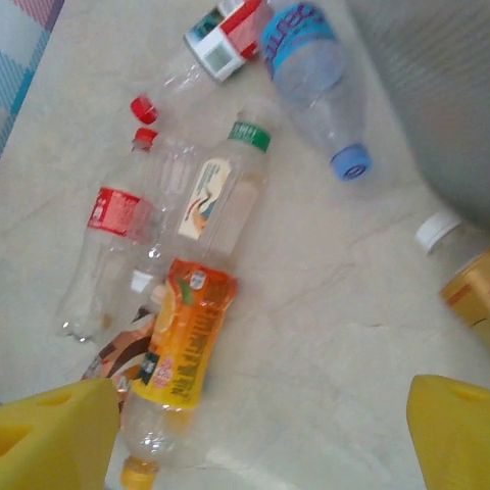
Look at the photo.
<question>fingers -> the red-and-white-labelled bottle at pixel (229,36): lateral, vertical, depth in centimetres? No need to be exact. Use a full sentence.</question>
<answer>The end effector reaches the red-and-white-labelled bottle at pixel (229,36) with its fingertips after moving 3 centimetres to the left, 9 centimetres up and 40 centimetres forward.</answer>
